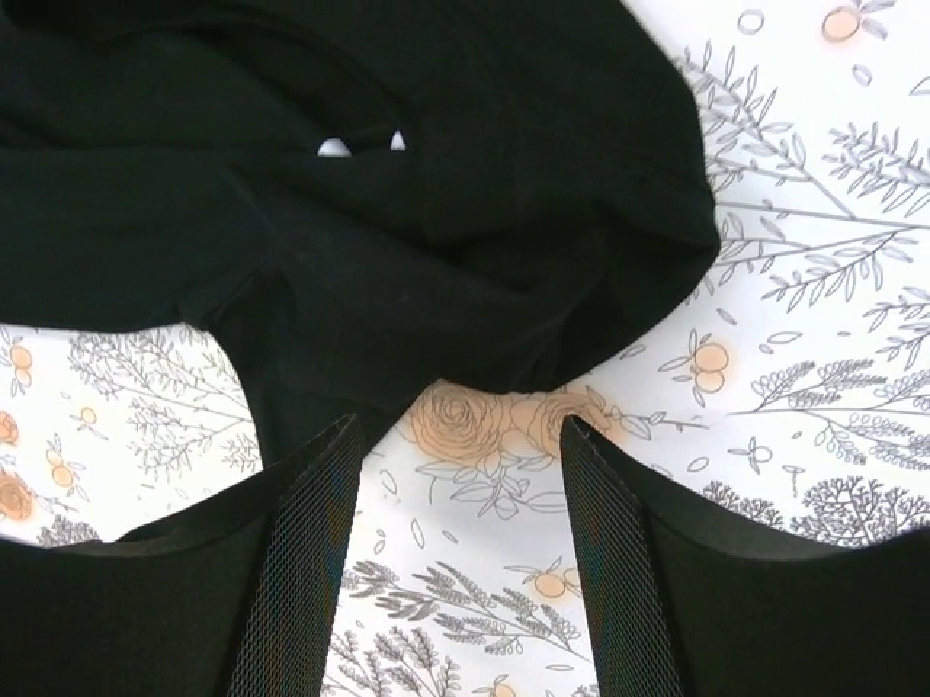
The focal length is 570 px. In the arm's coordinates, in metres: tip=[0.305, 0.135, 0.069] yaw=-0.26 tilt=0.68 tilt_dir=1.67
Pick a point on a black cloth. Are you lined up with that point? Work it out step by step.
Black cloth: pixel (496, 254)
Where the gripper would land, going straight down: (505, 372)
Gap right in the image ≈ 0.006 m
Gap up in the image ≈ 0.044 m
Image right, in the arm's axes = (cos(yaw), sin(yaw)) = (cos(-0.26), sin(-0.26)) = (0.966, -0.257)
Image up, in the arm's axes = (-sin(yaw), cos(yaw)) = (0.257, 0.966)
Move = gap right * image right + gap up * image up = 0.006 * (0.966, -0.257) + 0.044 * (0.257, 0.966) = (0.017, 0.041) m
Target = tip + move = (0.305, 0.135) + (0.017, 0.041) = (0.322, 0.176) m
Length of the move = sqrt(0.017^2 + 0.041^2) = 0.044 m
Lined up (within 0.02 m)? 0.044 >= 0.02, so no
